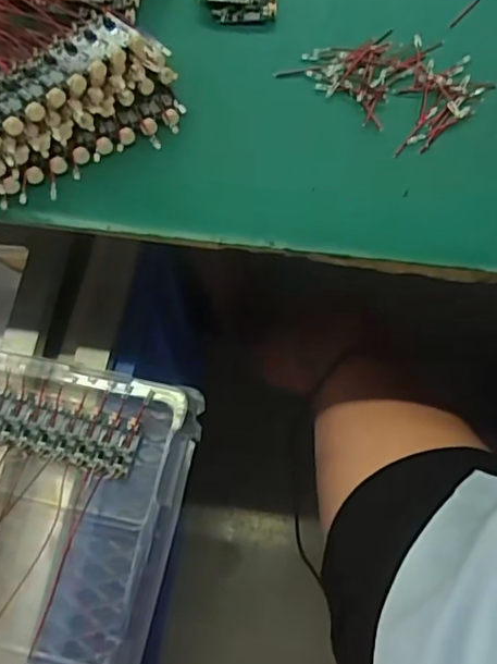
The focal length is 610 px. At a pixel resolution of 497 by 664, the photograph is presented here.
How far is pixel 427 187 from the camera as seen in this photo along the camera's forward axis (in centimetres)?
38.4

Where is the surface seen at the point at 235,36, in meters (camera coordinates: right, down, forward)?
(-0.009, -0.214, 0.431)

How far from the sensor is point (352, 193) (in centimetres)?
38.5

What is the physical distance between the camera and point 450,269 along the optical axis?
36.2cm

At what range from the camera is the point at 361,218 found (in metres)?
0.381

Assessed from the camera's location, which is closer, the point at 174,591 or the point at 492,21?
the point at 492,21

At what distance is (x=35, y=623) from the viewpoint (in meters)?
0.436

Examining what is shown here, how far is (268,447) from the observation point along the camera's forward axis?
0.932m

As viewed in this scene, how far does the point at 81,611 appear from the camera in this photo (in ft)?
1.441

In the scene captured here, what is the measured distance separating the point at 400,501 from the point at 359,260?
8.54 inches

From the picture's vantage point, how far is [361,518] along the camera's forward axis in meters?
0.498

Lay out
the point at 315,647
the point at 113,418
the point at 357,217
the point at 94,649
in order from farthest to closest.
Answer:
the point at 315,647
the point at 113,418
the point at 94,649
the point at 357,217

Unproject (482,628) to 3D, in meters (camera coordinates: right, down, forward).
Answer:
(0.136, 0.171, 0.360)

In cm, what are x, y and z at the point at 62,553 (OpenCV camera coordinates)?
(-13.4, 15.9, 45.3)

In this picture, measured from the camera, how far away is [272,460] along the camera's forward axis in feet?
3.094

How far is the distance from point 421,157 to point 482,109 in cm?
5.6

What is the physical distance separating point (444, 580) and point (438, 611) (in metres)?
0.020

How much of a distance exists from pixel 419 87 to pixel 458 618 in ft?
1.120

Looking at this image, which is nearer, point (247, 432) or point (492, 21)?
point (492, 21)

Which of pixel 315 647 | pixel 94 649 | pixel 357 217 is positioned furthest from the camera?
pixel 315 647

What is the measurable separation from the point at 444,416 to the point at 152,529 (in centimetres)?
26.5

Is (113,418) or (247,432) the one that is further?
(247,432)

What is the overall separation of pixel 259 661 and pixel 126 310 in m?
0.546
